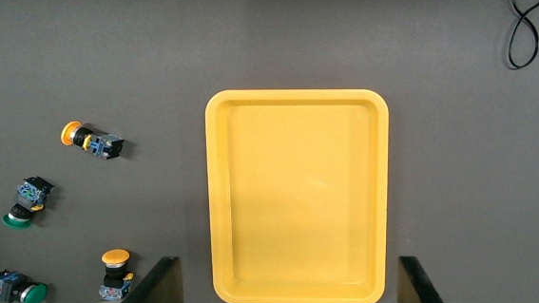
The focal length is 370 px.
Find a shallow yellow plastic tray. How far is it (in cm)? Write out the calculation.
Pixel: (297, 157)
Opposite edges: (209, 198), (386, 198)
Size in pixels = 386 - 209 = 177 px
Physical size ~ 26.4 cm
Distance from the camera = focal length * physical size / size in pixels = 370 * 26.4 / 177 = 55.2 cm
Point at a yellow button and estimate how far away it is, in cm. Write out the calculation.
Pixel: (115, 256)
Opposite edges: (102, 256), (128, 256)
Size in pixels = 128 - 102 = 26 px
Physical size ~ 4.0 cm
Distance from the camera = focal length * physical size / size in pixels = 370 * 4.0 / 26 = 56.9 cm
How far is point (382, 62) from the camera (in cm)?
54.3
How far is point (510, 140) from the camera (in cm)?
54.7
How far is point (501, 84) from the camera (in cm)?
53.7
